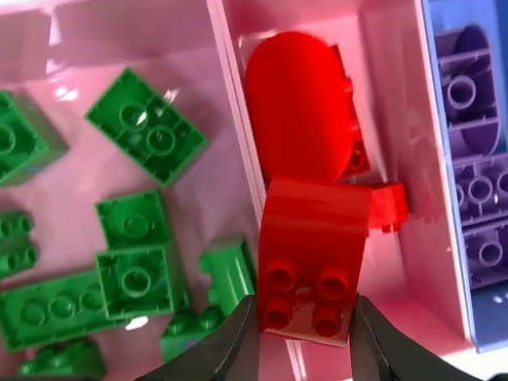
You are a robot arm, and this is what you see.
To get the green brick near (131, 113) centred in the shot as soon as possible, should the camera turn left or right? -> Left.
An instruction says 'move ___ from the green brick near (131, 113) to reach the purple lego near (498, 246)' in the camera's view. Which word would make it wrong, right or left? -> Left.
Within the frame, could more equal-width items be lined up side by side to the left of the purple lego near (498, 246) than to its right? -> Yes.
